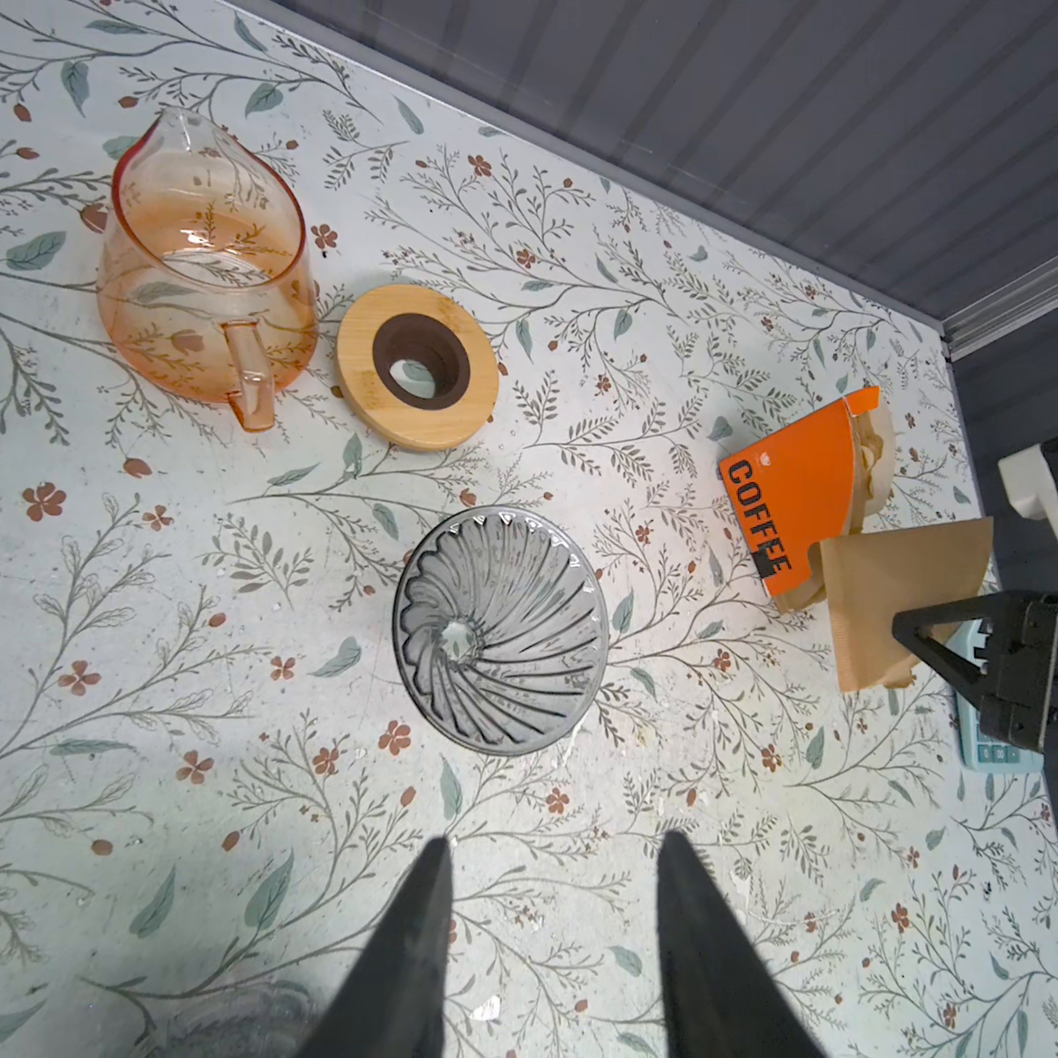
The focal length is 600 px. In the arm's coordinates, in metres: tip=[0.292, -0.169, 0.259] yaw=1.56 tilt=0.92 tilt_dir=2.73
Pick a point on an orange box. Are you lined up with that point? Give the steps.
Orange box: at (791, 479)
Spot straight below the gripper: (322, 801)
Offset right in the image ≈ 0.298 m
Offset up in the image ≈ 0.201 m
Image right, in the arm's axes = (cos(yaw), sin(yaw)) = (cos(1.56), sin(1.56)) = (0.011, 1.000)
Image up, in the arm's axes = (-sin(yaw), cos(yaw)) = (-1.000, 0.011)
Move = offset right × image right + offset up × image up = 0.298 × (0.011, 1.000) + 0.201 × (-1.000, 0.011) = (-0.198, 0.300) m
New position = tip + move = (0.292, -0.169) + (-0.198, 0.300) = (0.094, 0.131) m
Distance to move = √((-0.198)² + 0.300²) = 0.359 m
Lined up (within 0.02 m)? 0.359 ≥ 0.02, so no
